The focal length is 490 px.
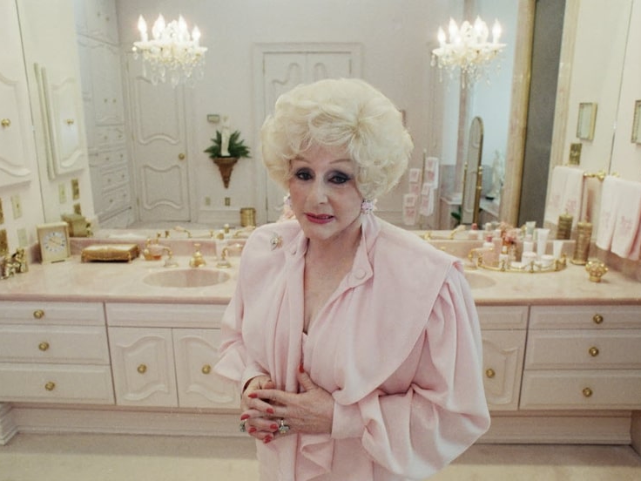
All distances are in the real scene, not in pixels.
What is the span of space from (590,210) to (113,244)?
105 inches

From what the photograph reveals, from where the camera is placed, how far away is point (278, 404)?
1.08 metres

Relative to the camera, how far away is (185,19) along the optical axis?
2.45m

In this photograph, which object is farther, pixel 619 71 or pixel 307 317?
pixel 619 71

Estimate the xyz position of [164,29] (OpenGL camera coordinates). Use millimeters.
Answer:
(-791, 1068, -2471)

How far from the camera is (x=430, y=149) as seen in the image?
8.26 ft

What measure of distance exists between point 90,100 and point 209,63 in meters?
0.71

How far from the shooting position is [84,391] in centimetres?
238

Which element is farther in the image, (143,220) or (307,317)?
(143,220)

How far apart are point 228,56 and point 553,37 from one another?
1706 mm

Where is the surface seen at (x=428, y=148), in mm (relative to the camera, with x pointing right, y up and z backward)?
(555, 471, -2514)

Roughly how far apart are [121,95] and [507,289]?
2145 mm

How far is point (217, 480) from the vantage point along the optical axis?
224 centimetres

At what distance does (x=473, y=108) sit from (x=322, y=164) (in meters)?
1.80

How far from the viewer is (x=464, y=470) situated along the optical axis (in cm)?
230

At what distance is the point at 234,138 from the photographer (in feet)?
8.24

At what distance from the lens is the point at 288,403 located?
106 centimetres

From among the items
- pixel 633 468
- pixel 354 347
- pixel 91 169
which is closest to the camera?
pixel 354 347

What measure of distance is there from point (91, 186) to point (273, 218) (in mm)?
1066

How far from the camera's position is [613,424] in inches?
97.2

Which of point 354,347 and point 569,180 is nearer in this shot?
point 354,347

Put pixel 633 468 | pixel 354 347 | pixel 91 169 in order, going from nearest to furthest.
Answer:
pixel 354 347 → pixel 633 468 → pixel 91 169

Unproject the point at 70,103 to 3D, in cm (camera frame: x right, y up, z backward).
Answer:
(-138, 76, -269)
